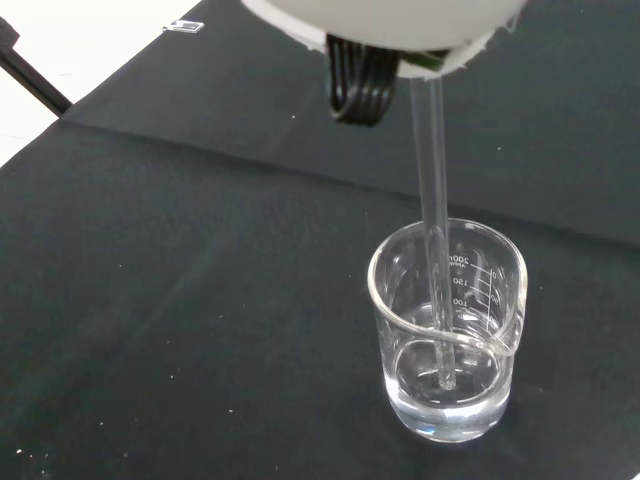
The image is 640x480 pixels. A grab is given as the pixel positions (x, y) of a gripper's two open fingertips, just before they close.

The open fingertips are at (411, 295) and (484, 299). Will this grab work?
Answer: No

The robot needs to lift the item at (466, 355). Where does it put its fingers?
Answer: [[350, 309], [545, 314]]

